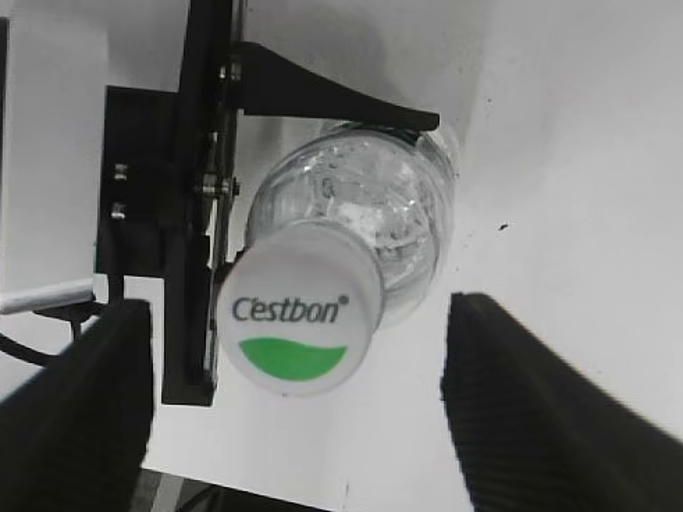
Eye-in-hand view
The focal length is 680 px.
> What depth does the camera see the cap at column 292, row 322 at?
~4.9in.
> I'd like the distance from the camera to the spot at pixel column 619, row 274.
~11.5in.
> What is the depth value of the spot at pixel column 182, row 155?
~8.0in.
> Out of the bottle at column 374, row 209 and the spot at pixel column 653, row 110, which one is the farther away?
The spot at pixel column 653, row 110.
